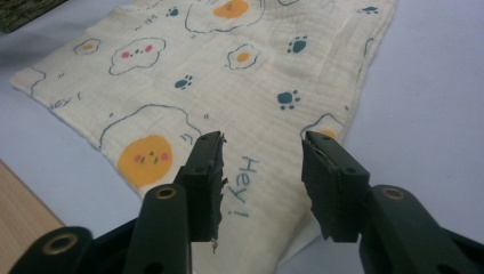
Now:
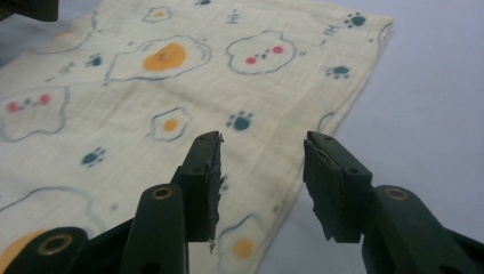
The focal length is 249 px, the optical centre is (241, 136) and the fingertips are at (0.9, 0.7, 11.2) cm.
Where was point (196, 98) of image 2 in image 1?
[262, 38]
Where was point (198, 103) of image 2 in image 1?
[263, 41]
